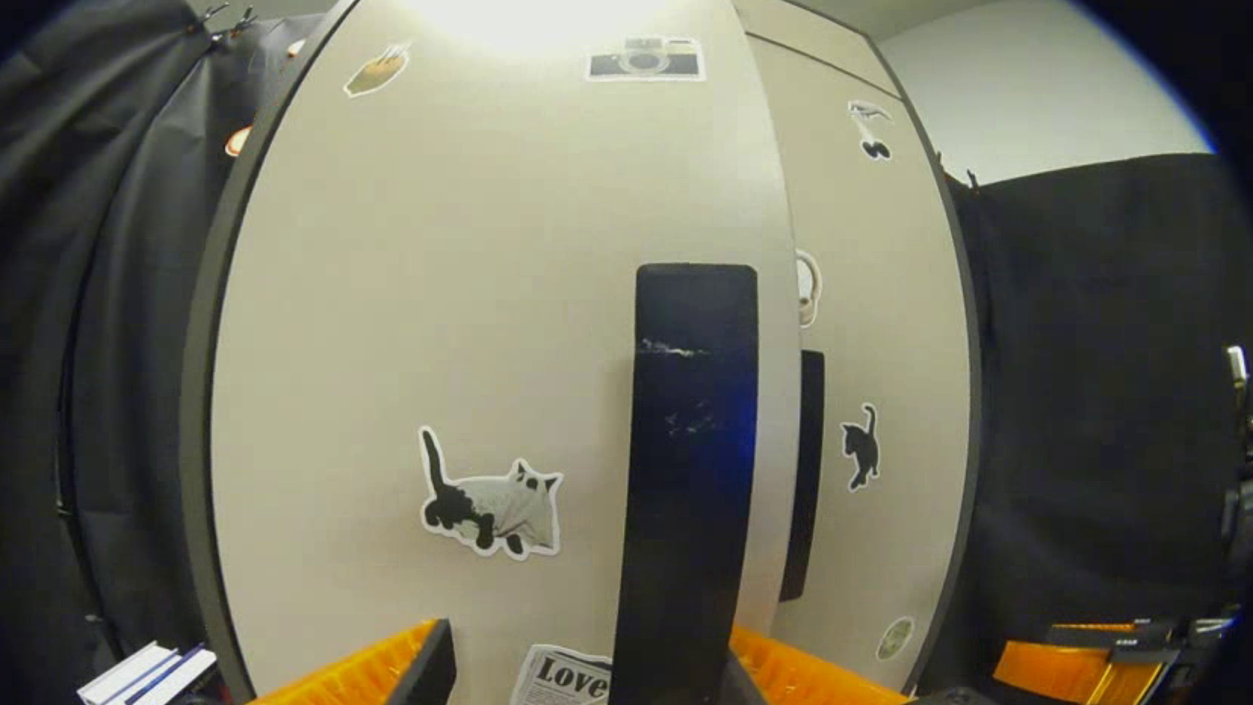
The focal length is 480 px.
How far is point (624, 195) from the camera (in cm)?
14.3
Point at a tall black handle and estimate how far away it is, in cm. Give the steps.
Position in the image: (686, 498)
Edge pixels: (627, 494), (748, 502)
Size in the image = √((748 − 627)² + (502 − 494)²) = 121 px
True size ≈ 3.0 cm
Depth = focal length × true size / size in the image = 480 × 3.0 / 121 = 11.9 cm
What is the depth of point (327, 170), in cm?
16.8
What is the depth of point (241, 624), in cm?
17.0
